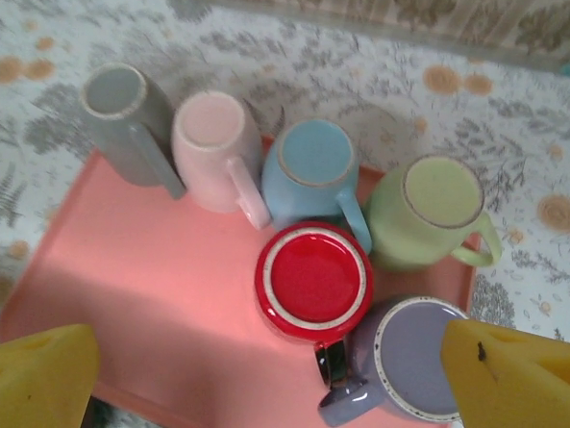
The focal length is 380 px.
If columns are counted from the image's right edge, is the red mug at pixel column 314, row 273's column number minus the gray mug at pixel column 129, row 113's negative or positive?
negative

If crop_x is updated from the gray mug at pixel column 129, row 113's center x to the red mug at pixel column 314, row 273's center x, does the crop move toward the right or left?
right

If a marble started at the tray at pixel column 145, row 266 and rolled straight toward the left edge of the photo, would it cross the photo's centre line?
no

